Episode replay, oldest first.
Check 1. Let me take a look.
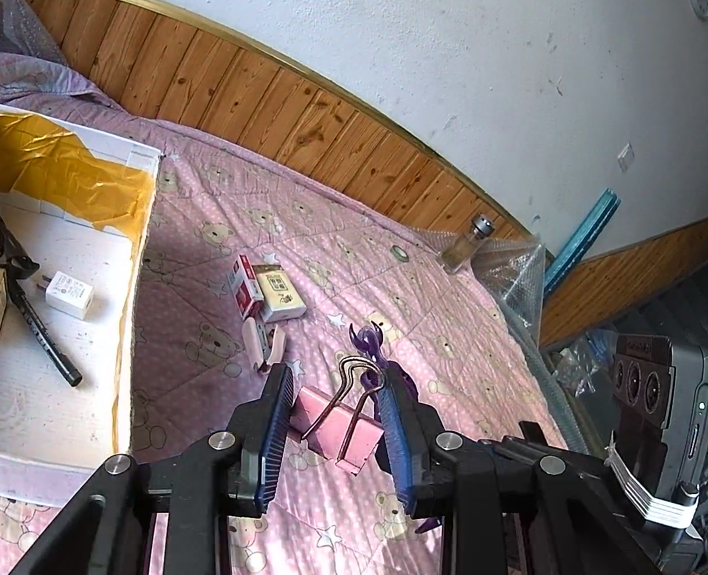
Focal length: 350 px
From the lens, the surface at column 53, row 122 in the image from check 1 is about 21.5cm away.
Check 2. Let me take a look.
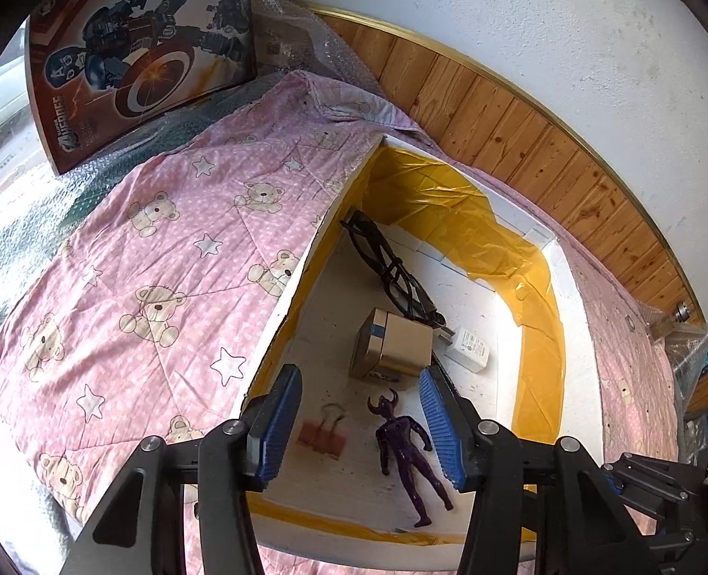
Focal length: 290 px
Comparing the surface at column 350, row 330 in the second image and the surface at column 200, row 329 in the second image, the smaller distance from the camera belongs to the surface at column 200, row 329 in the second image.
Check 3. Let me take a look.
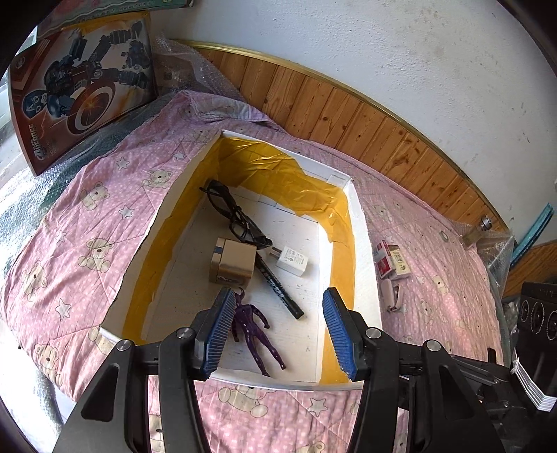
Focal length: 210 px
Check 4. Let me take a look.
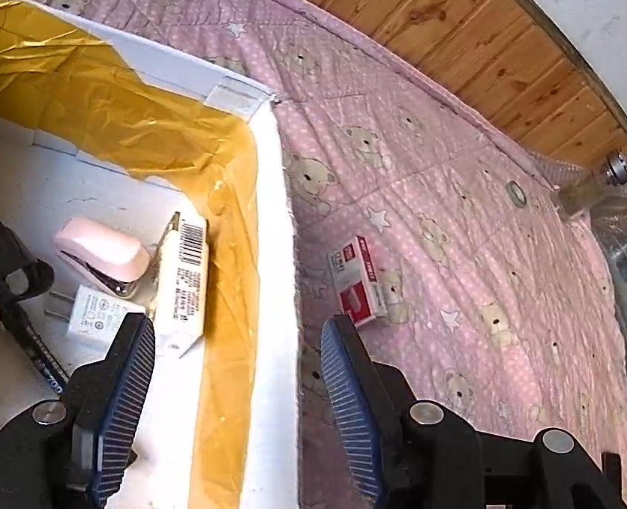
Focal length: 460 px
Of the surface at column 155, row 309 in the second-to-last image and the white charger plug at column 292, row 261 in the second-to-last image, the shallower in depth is the surface at column 155, row 309 in the second-to-last image.
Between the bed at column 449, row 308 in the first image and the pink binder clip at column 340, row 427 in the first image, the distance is 70.1cm.
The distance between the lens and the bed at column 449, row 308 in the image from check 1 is 77.9cm.
